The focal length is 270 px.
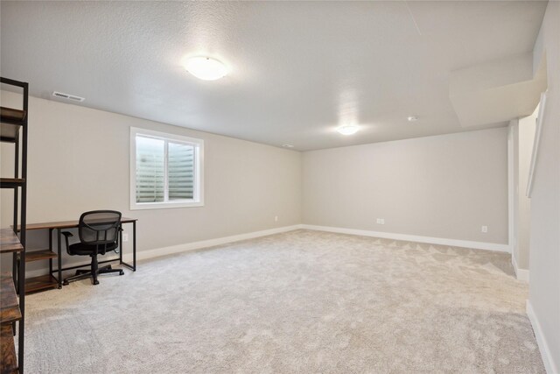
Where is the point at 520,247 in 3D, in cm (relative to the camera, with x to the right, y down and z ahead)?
(308, 77, 340)

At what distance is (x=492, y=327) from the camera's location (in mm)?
2223

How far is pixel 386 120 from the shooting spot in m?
4.47

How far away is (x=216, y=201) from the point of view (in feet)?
18.1

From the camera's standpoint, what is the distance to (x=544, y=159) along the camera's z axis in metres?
1.81

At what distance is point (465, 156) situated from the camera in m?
5.27

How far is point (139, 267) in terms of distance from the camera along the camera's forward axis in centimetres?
388

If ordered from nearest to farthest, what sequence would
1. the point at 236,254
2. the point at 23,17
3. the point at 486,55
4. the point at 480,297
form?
the point at 23,17
the point at 486,55
the point at 480,297
the point at 236,254

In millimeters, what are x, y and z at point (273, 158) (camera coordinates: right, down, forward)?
(-173, -737, 6984)

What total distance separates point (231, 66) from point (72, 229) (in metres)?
3.20

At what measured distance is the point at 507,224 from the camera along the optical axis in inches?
191

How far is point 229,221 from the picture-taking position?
5.80 metres

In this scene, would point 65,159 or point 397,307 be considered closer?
point 397,307

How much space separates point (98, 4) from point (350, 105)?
9.61 feet

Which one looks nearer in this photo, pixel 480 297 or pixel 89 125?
pixel 480 297

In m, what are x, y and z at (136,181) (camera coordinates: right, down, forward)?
(-2.36, -0.09, 4.38)

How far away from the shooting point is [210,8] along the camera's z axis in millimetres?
1752

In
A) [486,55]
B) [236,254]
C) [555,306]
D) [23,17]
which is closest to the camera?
[555,306]

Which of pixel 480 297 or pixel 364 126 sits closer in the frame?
pixel 480 297

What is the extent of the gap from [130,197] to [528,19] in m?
4.95

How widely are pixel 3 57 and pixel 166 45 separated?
5.08 feet

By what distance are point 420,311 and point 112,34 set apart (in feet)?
11.6

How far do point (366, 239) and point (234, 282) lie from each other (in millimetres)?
3776
